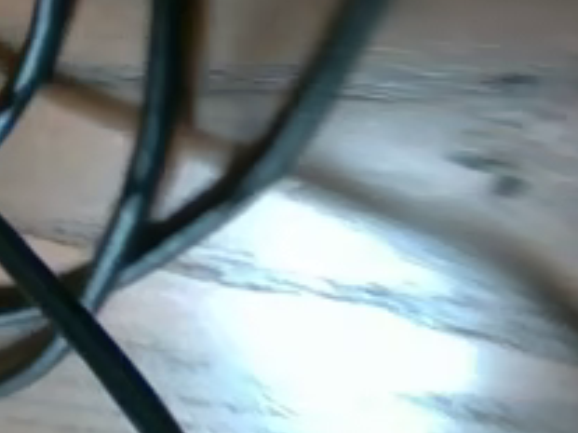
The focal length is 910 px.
- Guess how far point (297,202) is from the lens. Round it. Write numbers in words.
- thirteen centimetres
- Work out how far point (300,208) is from the camera's viewpoint. Round it. Write numbers in words.
- thirteen centimetres
- Estimate how far point (495,353) lies from point (297,202) in the physical scene. Round it. Write numbers in words.
- three centimetres
- quick check: point (478,146) or point (205,400) closer to cam?
- point (478,146)
- What's the camera's distance to point (252,99)? Round it. Write numbers in words.
- twelve centimetres
